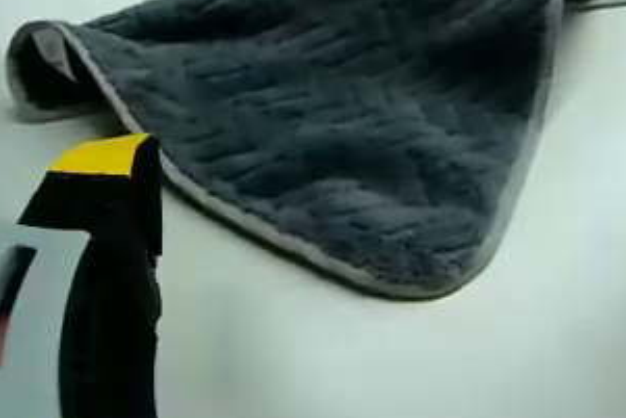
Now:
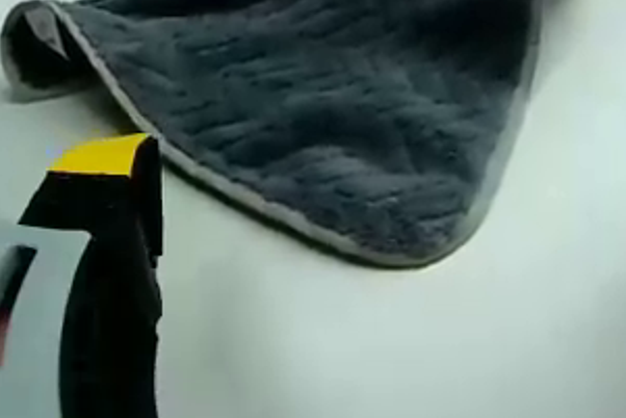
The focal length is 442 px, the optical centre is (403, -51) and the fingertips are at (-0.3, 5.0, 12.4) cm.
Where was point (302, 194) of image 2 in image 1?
[317, 226]
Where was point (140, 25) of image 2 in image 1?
[149, 51]
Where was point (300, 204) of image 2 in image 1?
[315, 237]
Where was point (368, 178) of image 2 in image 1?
[383, 211]
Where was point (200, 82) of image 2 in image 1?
[211, 108]
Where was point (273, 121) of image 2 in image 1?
[285, 151]
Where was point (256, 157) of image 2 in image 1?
[268, 186]
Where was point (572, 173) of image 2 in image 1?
[583, 203]
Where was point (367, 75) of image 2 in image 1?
[380, 107]
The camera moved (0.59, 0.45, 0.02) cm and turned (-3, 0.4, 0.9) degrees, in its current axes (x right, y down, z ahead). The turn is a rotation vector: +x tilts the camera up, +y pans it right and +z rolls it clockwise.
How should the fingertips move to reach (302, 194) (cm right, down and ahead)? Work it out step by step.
Same point in image 1: (317, 226)
Lens distortion: large, but it mostly cancels out here
With the camera's turn undone = (317, 226) rotated by (3, -0.4, -0.9) degrees = (321, 196)
Parallax in x = 321 − 302 = 19 px
Pixels from centre = 321 − 403 = -82 px
Depth = (focal length × move right − pixels from centre × move ahead) / parallax = (442 × 0.59 − (-82) × 0.02) / 19 = (260.78 − (-1.64)) / 19 = 262.42 / 19 = 13.8 cm
Right of the camera ≈ -3.6 cm
Down from the camera ≈ 8.8 cm
Offset = (right, down, depth) − fingertips = (-3.6, 8.8, 13.8) − (-0.3, 5.0, 12.4) = (-3.3, 3.8, 1.4) cm
Between the fingers? no
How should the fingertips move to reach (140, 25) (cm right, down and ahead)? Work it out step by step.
Same point in image 1: (149, 51)
Lens distortion: too large to triangulate
Estimated depth ≈ 21.9 cm
Right of the camera ≈ -15.1 cm
Down from the camera ≈ 4.4 cm
Offset = (right, down, depth) − fingertips = (-15.1, 4.4, 21.9) − (-0.3, 5.0, 12.4) = (-14.8, -0.6, 9.5) cm
Between the fingers? no
